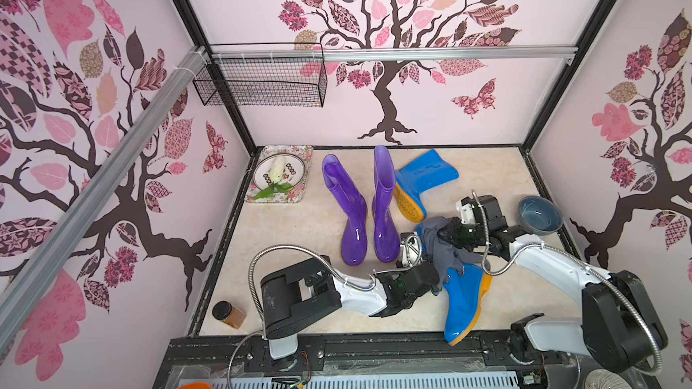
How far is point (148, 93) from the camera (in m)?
0.71
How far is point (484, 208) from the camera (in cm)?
69.0
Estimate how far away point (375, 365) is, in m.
0.74
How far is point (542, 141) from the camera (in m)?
1.20
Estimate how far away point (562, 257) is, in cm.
53.4
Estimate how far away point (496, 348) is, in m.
0.75
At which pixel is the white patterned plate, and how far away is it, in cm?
(295, 168), 114.9 cm
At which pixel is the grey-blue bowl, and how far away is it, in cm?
(538, 217), 100.4 cm
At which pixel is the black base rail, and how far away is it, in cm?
(221, 357), 75.5 cm
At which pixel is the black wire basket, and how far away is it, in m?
(254, 83), 1.234 m
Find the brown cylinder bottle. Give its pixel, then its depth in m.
(229, 314), 0.731 m
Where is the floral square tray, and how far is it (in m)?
(282, 173), 1.100 m
